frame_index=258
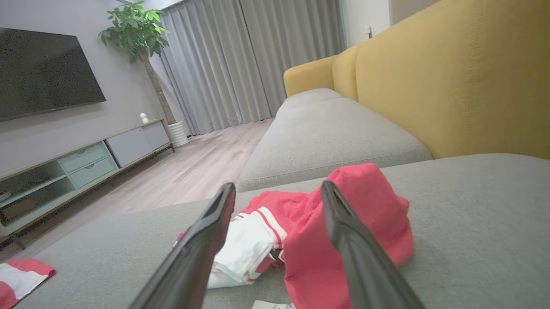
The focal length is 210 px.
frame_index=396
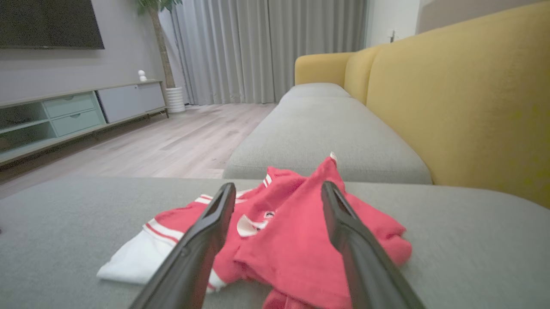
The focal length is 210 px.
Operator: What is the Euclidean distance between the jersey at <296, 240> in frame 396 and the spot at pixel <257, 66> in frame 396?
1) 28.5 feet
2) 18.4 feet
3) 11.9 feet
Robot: 3
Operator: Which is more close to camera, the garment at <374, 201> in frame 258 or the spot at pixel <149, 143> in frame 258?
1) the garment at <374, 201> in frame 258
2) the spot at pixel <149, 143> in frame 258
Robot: 1
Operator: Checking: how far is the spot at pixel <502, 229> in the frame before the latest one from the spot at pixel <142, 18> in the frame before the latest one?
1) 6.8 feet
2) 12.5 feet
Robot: 2
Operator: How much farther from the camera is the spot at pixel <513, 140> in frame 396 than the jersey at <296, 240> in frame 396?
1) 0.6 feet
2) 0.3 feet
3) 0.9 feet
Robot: 1
